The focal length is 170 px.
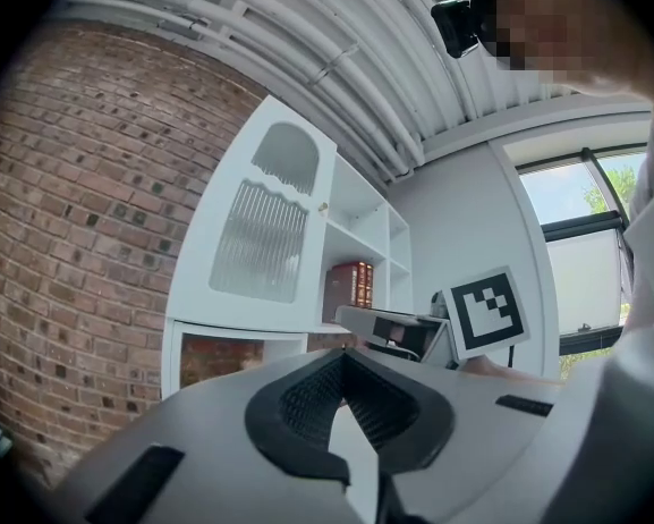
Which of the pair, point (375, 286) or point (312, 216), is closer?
point (312, 216)

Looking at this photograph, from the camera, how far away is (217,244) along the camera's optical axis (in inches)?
11.48

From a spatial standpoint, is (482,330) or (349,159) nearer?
(482,330)

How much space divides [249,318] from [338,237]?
0.395 m

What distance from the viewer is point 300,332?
0.392m

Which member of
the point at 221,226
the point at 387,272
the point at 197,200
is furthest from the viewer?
the point at 387,272

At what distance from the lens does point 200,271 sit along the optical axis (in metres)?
0.266

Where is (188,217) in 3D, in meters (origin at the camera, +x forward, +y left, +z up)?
(0.506, 0.484, 0.155)

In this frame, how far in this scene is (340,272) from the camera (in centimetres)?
74.2

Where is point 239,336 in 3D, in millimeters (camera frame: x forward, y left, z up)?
(303, 172, -144)

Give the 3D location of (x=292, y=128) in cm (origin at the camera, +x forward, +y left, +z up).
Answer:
(45.5, 11.3, 41.6)

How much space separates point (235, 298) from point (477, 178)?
5.483ft

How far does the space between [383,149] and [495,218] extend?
955 mm

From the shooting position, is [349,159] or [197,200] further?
[349,159]

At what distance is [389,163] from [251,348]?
1611mm

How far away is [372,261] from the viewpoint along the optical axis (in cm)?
76.8

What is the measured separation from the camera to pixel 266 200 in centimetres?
38.0

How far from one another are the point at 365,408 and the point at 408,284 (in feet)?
3.121

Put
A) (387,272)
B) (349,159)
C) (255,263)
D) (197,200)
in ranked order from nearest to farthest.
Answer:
1. (255,263)
2. (197,200)
3. (387,272)
4. (349,159)

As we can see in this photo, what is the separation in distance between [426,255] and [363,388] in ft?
4.308

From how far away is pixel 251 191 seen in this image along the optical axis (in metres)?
0.354

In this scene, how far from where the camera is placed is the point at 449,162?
118.2 centimetres

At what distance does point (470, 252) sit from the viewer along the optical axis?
93.2cm
